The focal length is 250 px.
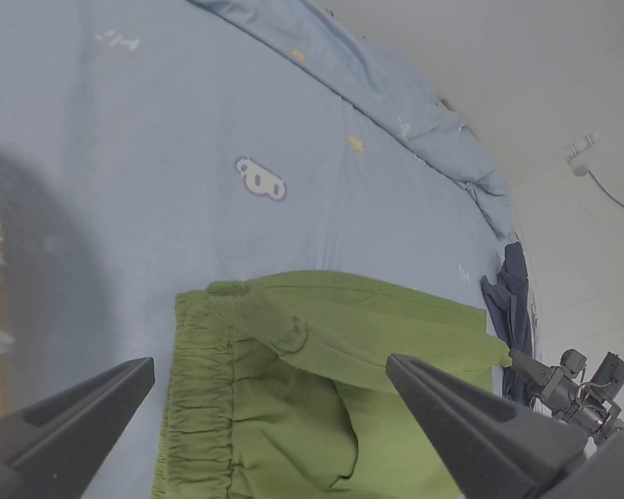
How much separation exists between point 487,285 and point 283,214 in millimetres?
474

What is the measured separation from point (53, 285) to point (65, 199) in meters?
0.06

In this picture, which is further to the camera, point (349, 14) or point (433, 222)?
point (349, 14)

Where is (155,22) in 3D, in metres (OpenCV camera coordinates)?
(-0.181, -0.284, 0.203)

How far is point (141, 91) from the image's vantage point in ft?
0.55

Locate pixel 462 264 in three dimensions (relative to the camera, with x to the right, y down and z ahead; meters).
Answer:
(0.280, 0.030, 0.445)

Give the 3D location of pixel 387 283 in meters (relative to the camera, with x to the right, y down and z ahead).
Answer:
(0.079, 0.036, 0.263)

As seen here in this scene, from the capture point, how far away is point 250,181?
207mm

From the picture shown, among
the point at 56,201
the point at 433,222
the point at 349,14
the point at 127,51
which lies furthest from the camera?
the point at 349,14

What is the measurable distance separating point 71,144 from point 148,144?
0.191 ft

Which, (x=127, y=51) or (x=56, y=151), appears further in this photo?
(x=127, y=51)

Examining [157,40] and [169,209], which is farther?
[157,40]

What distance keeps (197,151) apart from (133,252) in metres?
0.10

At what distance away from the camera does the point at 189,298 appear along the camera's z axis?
0.14 meters

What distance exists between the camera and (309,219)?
0.23 m

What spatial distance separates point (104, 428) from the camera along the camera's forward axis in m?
0.05

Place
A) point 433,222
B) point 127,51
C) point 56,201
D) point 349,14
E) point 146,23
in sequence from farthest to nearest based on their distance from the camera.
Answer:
point 349,14
point 433,222
point 146,23
point 127,51
point 56,201

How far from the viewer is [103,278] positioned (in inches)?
4.50

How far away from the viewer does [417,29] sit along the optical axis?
97.6 cm

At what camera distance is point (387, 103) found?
438 mm

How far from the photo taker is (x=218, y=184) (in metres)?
0.19

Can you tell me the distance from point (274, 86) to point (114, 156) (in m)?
0.23

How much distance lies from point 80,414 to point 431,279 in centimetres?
37.8
